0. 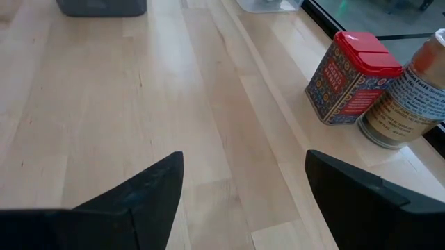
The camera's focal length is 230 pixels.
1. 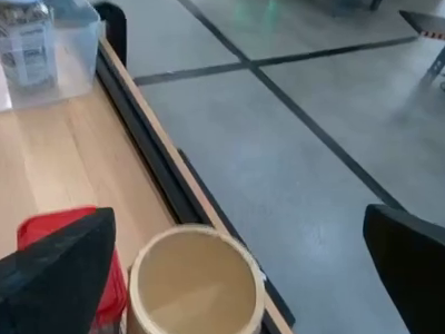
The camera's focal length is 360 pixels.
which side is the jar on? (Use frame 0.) right
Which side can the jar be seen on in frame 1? left
